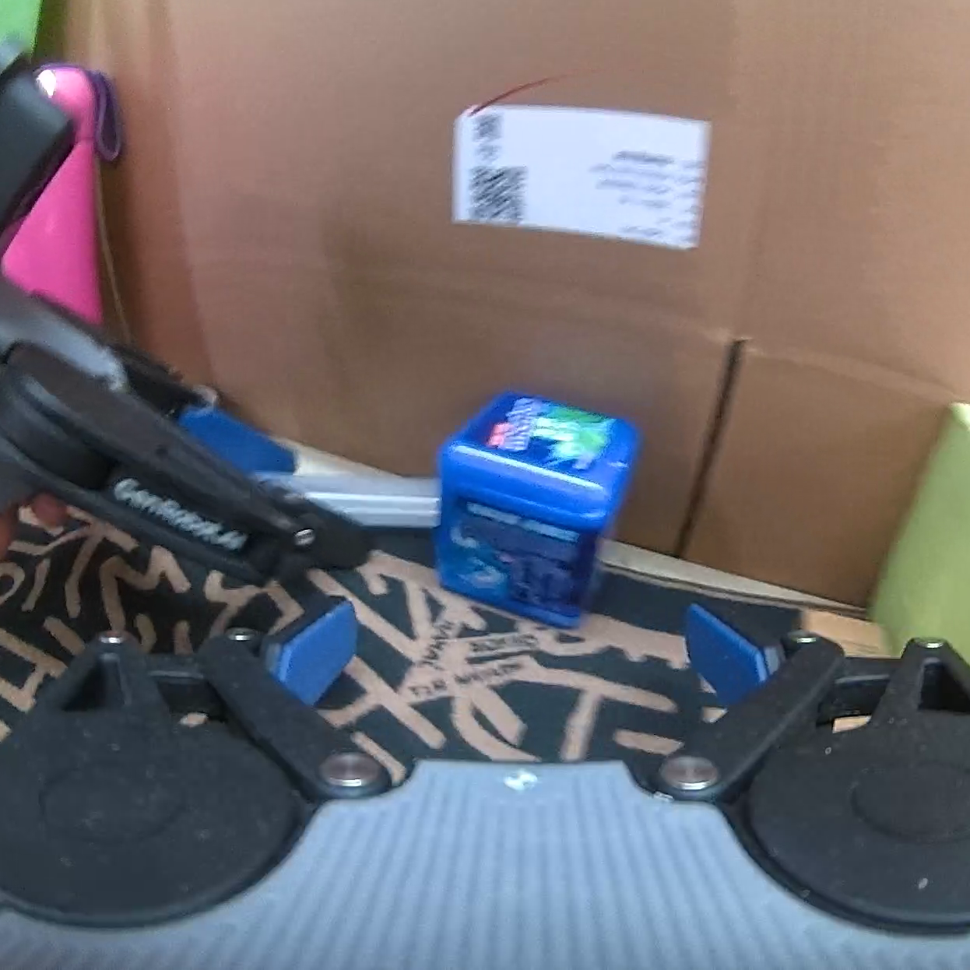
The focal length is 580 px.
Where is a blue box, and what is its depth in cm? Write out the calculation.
Location: (536, 476)
Edge pixels: (440, 475), (610, 530)
Size in the image = sqrt((610 - 440)^2 + (530 - 475)^2) = 179 px
Physical size: about 5.1 cm
Depth = focal length * physical size / size in the image = 580 * 5.1 / 179 = 16.5 cm
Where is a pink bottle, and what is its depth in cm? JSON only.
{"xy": [51, 240], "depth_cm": 16.2}
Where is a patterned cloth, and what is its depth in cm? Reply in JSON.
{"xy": [609, 697], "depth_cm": 15.7}
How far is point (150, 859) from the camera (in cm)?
3.9
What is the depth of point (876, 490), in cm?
19.2
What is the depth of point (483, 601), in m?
0.182
